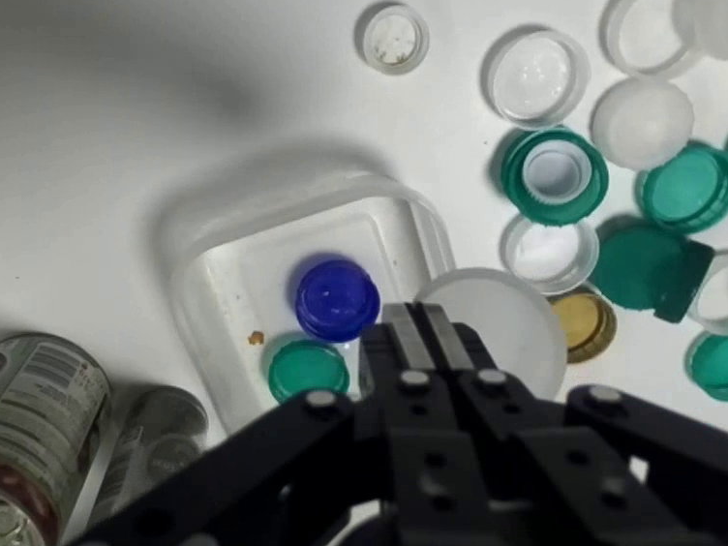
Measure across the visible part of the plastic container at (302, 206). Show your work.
Real size ~ 12.8 cm
Edge pixels: (181, 338), (388, 178)
Size in pixels = sqrt((388 - 181)**2 + (338 - 178)**2) = 262 px
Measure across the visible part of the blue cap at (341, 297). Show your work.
Real size ~ 3.9 cm
Edge pixels: (299, 322), (370, 281)
Size in pixels = sqrt((370 - 299)**2 + (322 - 281)**2) = 82 px
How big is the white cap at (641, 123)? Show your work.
Real size ~ 4.2 cm
Edge pixels: (595, 112), (690, 136)
Size in pixels = sqrt((690 - 595)**2 + (136 - 112)**2) = 98 px
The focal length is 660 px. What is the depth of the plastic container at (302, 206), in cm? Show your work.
Distance = focal length * real size / size in pixels = 660 * 12.8 / 262 = 32.2 cm
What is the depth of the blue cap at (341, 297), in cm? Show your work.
Distance = focal length * real size / size in pixels = 660 * 3.9 / 82 = 31.4 cm
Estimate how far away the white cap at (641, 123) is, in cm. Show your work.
Distance = focal length * real size / size in pixels = 660 * 4.2 / 98 = 28.3 cm
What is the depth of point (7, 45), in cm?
27.7
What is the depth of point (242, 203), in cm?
30.5
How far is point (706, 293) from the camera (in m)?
0.326
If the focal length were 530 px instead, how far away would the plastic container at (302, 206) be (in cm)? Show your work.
Distance = focal length * real size / size in pixels = 530 * 12.8 / 262 = 25.9 cm
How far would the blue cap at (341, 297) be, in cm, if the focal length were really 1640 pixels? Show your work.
Distance = focal length * real size / size in pixels = 1640 * 3.9 / 82 = 78.0 cm
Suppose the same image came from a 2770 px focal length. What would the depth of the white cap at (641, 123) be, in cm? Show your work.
Distance = focal length * real size / size in pixels = 2770 * 4.2 / 98 = 118.7 cm
